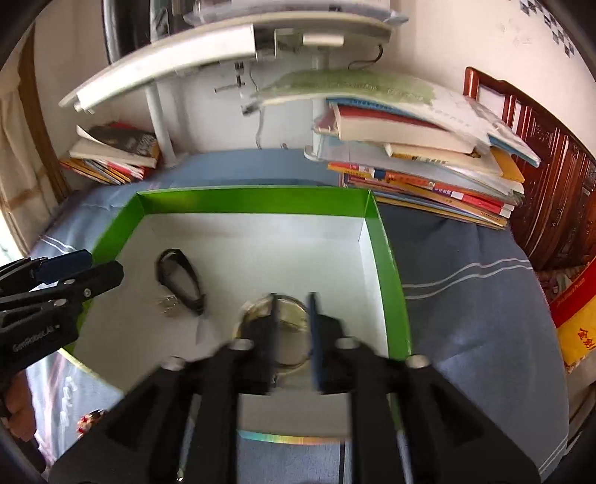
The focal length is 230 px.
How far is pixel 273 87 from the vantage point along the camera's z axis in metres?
0.229

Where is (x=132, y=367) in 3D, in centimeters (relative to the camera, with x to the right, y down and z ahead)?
(-15.6, 12.1, 15.5)

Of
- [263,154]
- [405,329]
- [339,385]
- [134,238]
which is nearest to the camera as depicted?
[339,385]

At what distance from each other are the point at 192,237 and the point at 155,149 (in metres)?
0.316

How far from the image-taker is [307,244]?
26.2cm

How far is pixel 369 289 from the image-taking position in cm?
20.6

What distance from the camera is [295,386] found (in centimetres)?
15.4

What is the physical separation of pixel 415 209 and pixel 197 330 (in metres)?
0.306

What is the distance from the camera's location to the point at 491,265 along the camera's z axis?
0.221 m

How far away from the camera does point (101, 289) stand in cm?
10.9

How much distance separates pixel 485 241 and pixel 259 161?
43.4 cm

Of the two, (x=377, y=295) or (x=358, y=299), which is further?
(x=358, y=299)

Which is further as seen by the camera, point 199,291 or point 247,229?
point 247,229

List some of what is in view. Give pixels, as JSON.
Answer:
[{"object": "metal bangle", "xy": [290, 335]}]

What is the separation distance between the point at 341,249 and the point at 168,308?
198 millimetres

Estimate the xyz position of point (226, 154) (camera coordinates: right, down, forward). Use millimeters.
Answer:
(-156, -199, 483)

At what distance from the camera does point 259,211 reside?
24.2cm

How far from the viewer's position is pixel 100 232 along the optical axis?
0.980ft
